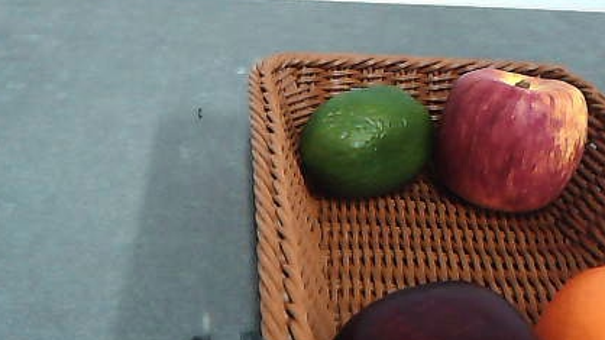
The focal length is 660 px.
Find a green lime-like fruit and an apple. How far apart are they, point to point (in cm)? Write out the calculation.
Green lime-like fruit: pixel (366, 139), depth ≈ 33.0 cm
Apple: pixel (511, 138), depth ≈ 31.9 cm
Gap across the image ≈ 6.7 cm
Depth gap = 33.0 − 31.9 = 1.1 cm
Distance = √(gap across the image² + depth gap²) = √(6.7² + 1.1²) = 6.8 cm
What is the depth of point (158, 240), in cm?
34.4
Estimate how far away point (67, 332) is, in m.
0.287
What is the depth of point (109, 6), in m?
0.677
